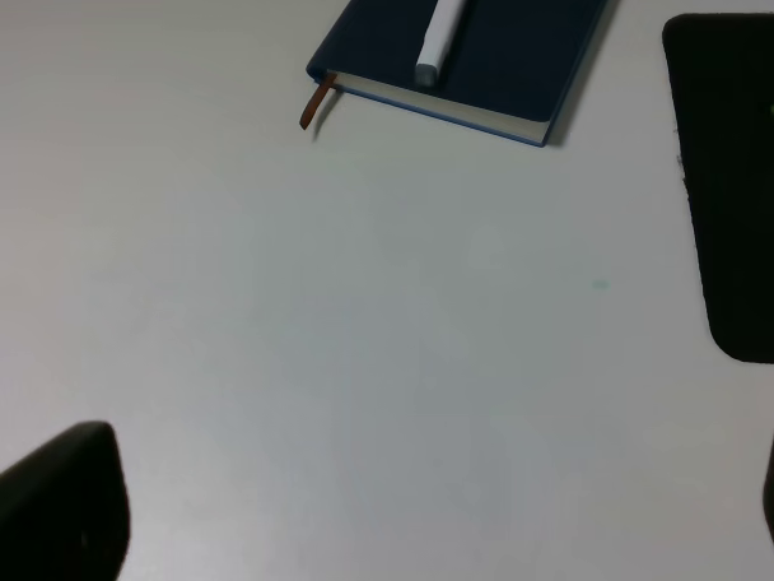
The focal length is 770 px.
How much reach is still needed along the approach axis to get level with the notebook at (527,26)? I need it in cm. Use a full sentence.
Only counting the approach direction, the notebook at (527,26) is forward of the fingertip plane by 40.3 centimetres.

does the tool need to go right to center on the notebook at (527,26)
yes

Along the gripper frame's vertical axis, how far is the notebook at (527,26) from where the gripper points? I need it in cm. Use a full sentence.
To bring the jaws onto the notebook at (527,26) vertically in the wrist view, the gripper should travel 3.2 centimetres up.

